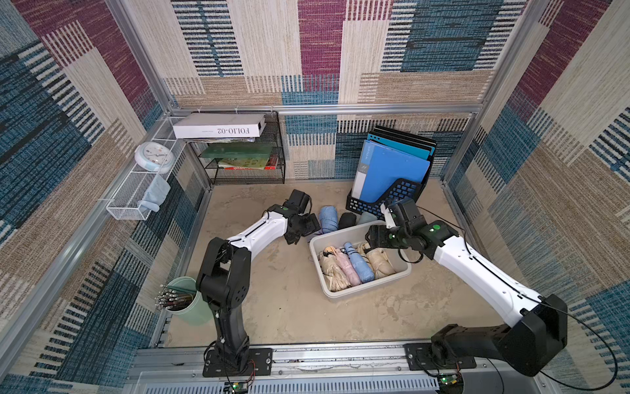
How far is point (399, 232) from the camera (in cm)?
66.5
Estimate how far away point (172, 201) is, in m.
0.977
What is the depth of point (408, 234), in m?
0.596
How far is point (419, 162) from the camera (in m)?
0.870
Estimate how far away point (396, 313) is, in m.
0.840
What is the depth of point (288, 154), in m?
1.154
